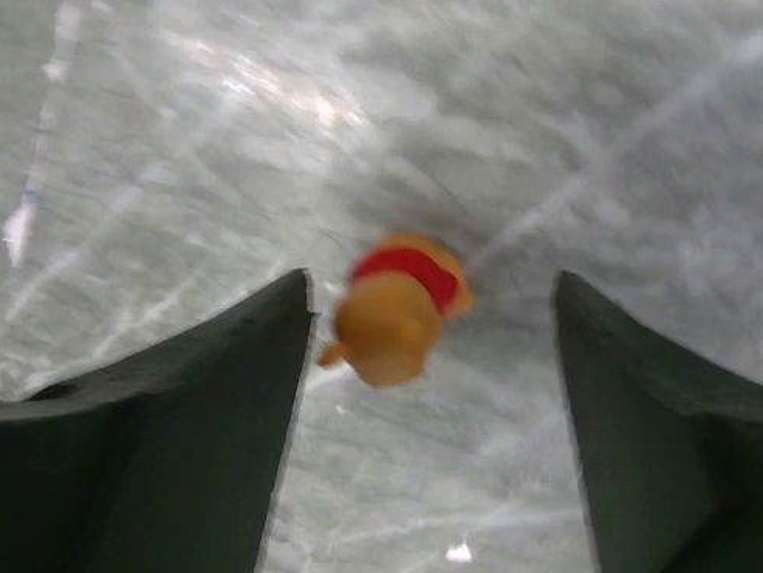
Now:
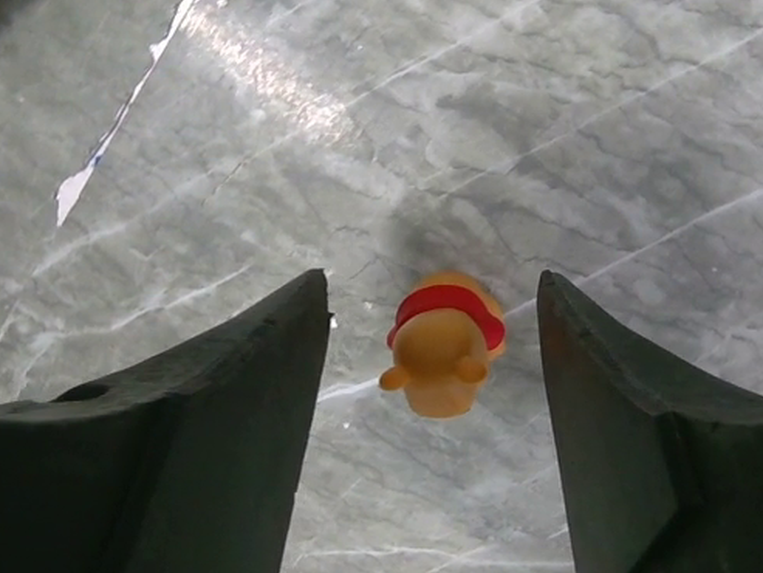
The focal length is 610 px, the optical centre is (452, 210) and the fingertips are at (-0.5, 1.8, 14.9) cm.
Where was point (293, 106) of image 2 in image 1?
[199, 97]
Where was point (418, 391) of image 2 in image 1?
[363, 360]
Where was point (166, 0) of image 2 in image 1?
[47, 17]
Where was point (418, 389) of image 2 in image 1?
[362, 359]
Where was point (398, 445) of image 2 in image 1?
[396, 420]
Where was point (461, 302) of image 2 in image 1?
[403, 263]
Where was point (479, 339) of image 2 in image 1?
[421, 296]
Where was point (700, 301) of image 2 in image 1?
[668, 211]
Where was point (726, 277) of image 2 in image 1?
[690, 180]
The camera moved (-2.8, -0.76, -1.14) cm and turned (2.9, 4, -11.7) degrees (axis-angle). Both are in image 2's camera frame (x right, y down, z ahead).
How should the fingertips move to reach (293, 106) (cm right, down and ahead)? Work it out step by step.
In image 1: (199, 97)
Lens distortion: small
With the camera's turn undone = (199, 97) rotated by (-2.9, -4, 11.7) degrees = (177, 71)
Disparity in x = 177 - 293 = -116 px
Pixels from centre = 177 - 452 = -275 px
Depth = (focal length * move right - pixels from centre * move ahead) / disparity = (610 * (-2.8) - (-275) * (-1.14)) / (-116) = (-1708 - 313.5) / (-116) = -2021.5 / (-116) = 17.4 cm
Right of the camera = (x - centre x) * depth / focal length = (293 - 452) * 17.4 / 610 = -4.5 cm
Down from the camera = (y - centre y) * depth / focal length = (106 - 210) * 17.4 / 610 = -3.0 cm
From the fingertips = (right, down, depth) - fingertips = (-4.5, -3.0, 17.4) - (-0.5, 1.8, 14.9) = (-4.0, -4.8, 2.5) cm
Would closing now pinch that exact spot? no
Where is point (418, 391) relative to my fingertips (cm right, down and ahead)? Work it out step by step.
In image 1: (363, 360)
Lens distortion: small
With the camera's turn undone = (363, 360) rotated by (-2.9, -4, 11.7) degrees = (285, 369)
Disparity in x = 285 - 418 = -133 px
Pixels from centre = 285 - 452 = -167 px
Depth = (focal length * move right - pixels from centre * move ahead) / disparity = (610 * (-2.8) - (-167) * (-1.14)) / (-133) = (-1708 - 190.38) / (-133) = -1898.38 / (-133) = 14.3 cm
Right of the camera = (x - centre x) * depth / focal length = (418 - 452) * 14.3 / 610 = -0.8 cm
Down from the camera = (y - centre y) * depth / focal length = (391 - 210) * 14.3 / 610 = 4.2 cm
From the fingertips = (right, down, depth) - fingertips = (-0.8, 4.2, 14.3) - (-0.5, 1.8, 14.9) = (-0.3, 2.4, -0.6) cm
Would closing now pinch that exact spot? maybe
